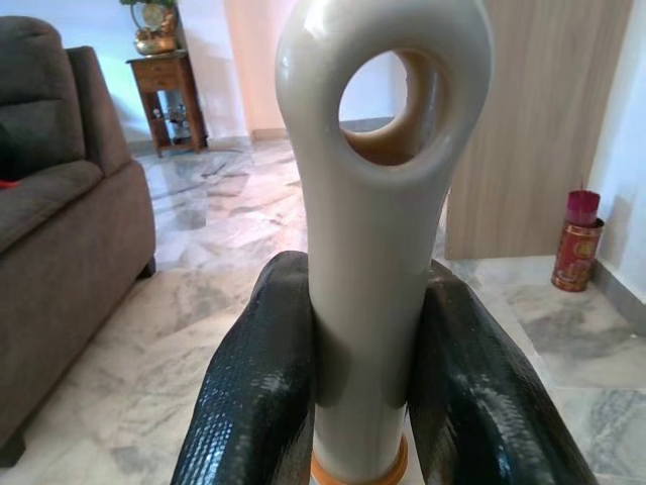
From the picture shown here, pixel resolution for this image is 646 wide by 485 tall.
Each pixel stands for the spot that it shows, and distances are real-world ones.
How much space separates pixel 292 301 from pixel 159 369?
121.9cm

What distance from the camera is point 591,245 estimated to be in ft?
3.807

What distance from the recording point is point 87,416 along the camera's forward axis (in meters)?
1.028

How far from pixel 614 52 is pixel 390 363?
1353 mm

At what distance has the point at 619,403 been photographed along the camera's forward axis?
0.929m

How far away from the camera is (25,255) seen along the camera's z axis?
0.941 meters

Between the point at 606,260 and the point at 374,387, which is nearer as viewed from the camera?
the point at 374,387

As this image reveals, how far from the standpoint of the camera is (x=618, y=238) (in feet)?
3.615

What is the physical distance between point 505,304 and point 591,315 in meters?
0.228

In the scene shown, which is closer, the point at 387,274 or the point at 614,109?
the point at 387,274

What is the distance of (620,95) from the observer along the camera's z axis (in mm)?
1052

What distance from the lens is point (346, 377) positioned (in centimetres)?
7.4

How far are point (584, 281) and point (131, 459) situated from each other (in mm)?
1299

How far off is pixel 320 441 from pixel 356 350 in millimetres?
28

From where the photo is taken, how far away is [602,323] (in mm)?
1133

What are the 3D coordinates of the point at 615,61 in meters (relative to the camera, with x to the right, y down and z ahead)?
(0.762, -0.474, 1.077)

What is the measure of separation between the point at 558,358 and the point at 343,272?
1.180 meters

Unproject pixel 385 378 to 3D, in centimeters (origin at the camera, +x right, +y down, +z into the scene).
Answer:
(1.1, 2.5, 7.6)

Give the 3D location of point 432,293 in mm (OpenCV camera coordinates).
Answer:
(20, 10, 77)

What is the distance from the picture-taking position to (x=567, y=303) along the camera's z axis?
47.93 inches

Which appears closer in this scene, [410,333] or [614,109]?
[410,333]
